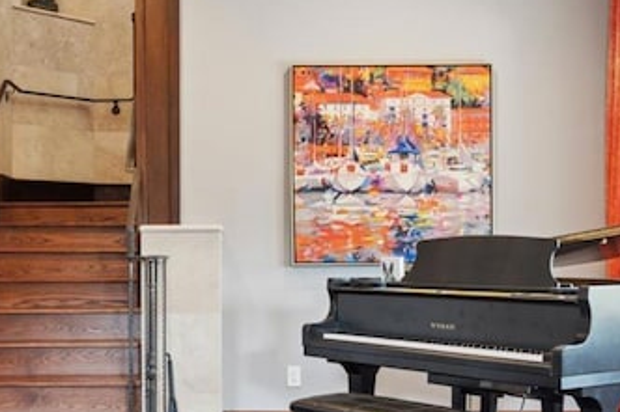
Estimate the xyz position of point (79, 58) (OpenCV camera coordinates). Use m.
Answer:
(-2.09, -1.34, 8.31)

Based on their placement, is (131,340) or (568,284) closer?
(568,284)

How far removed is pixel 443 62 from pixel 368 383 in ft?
7.42

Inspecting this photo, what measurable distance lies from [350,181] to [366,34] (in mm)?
892

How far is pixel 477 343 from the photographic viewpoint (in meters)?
3.59

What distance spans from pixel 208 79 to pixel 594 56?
229 cm

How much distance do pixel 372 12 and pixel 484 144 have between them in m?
1.03

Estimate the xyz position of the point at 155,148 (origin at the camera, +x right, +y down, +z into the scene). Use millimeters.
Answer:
(-912, -343, 5436)

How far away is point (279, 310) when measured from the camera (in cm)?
548

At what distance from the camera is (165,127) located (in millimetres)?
5444

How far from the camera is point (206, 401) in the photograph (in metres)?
4.88

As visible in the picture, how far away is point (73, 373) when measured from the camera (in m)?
5.09

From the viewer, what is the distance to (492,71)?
5612mm

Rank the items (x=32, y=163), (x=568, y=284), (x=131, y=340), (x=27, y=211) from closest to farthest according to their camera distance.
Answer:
(x=568, y=284)
(x=131, y=340)
(x=27, y=211)
(x=32, y=163)

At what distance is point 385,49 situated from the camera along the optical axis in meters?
5.60

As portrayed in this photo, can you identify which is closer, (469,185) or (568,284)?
(568,284)

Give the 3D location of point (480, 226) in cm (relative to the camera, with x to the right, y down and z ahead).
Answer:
(99, 12, 554)

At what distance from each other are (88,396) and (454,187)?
7.93 ft

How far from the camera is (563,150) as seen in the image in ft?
18.6

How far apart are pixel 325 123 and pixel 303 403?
2236mm

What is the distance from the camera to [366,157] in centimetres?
549

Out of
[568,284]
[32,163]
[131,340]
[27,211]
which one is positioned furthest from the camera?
[32,163]

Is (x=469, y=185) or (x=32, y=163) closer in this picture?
(x=469, y=185)
